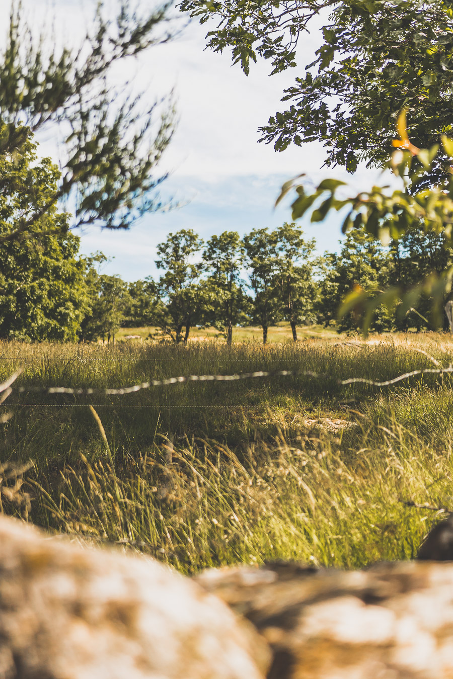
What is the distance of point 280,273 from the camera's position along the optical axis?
113 ft

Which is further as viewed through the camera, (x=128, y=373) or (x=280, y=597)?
(x=128, y=373)

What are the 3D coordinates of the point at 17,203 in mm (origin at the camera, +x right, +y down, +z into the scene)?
(-4552, -2970, 9008)

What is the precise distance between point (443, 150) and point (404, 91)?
0.98 m

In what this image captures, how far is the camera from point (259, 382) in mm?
8047

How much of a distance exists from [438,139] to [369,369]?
4.55 m

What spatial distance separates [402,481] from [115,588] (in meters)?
2.14

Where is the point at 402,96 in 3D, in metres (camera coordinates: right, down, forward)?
(1.86, -2.57, 4.38)

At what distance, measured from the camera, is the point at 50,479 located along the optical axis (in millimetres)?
5016

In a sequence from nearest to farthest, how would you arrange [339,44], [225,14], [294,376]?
[339,44], [225,14], [294,376]

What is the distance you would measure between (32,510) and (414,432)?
4.11 meters

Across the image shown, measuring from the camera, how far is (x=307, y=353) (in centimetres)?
934

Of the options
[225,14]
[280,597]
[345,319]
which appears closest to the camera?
[280,597]

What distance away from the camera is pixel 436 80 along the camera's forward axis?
3869 millimetres

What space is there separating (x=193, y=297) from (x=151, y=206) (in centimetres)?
2475

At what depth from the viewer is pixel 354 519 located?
2.14 meters

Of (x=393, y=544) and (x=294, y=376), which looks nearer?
(x=393, y=544)

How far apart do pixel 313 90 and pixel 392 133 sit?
1307 millimetres

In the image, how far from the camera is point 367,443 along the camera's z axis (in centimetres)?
414

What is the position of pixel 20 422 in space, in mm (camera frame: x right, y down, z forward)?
(-3278, 1317, 6566)

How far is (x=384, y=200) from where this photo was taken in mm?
1523

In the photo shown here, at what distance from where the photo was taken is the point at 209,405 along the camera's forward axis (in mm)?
7141

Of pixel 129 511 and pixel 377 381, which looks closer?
pixel 129 511
